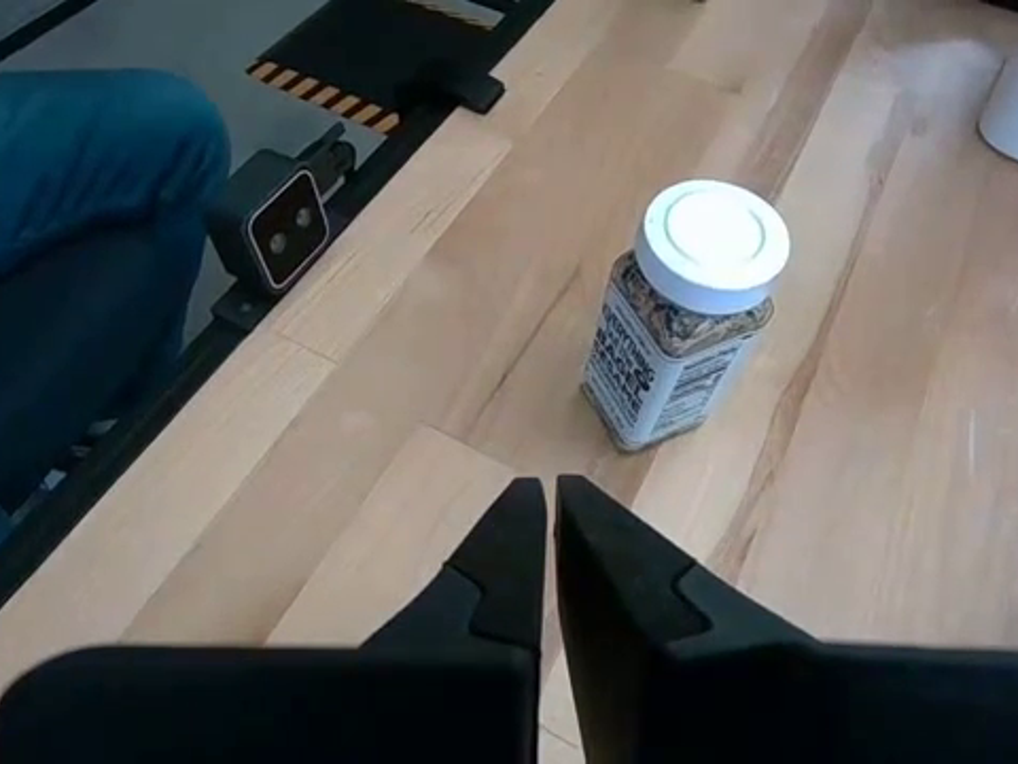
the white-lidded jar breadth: 5.2 cm.
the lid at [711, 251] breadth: 4.2 cm.
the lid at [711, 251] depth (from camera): 20.1 cm.
